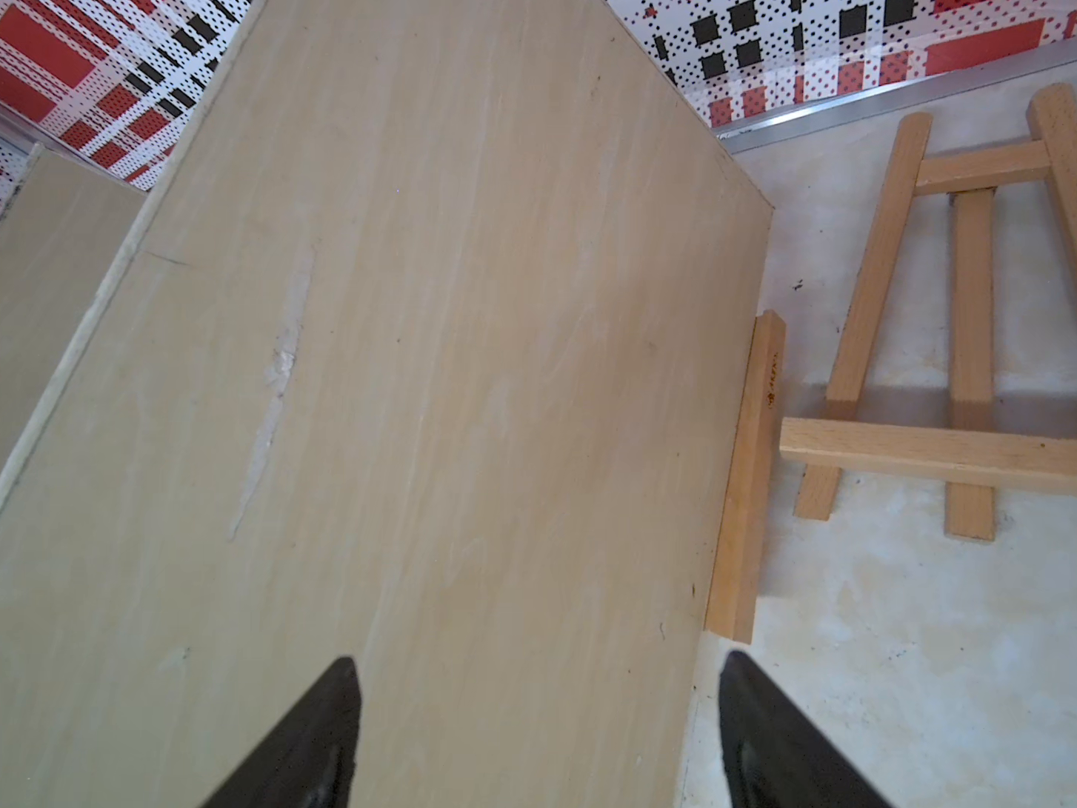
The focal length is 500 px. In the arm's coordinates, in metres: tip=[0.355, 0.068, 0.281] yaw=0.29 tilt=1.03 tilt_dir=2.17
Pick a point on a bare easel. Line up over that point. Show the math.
Bare easel: pixel (967, 341)
Going straight down, the gripper lands at: (735, 697)
Gap right in the image ≈ 0.170 m
Gap up in the image ≈ 0.179 m
Image right, in the arm's axes = (cos(yaw), sin(yaw)) = (cos(0.29), sin(0.29)) = (0.958, 0.286)
Image up, in the arm's axes = (-sin(yaw), cos(yaw)) = (-0.286, 0.958)
Move = gap right × image right + gap up × image up = 0.170 × (0.958, 0.286) + 0.179 × (-0.286, 0.958) = (0.112, 0.220) m
Goal = tip + move = (0.355, 0.068) + (0.112, 0.220) = (0.467, 0.288) m
Distance to move = √(0.112² + 0.220²) = 0.247 m
Lined up to begin with (within 0.02 m)? 0.247 ≥ 0.02, so no
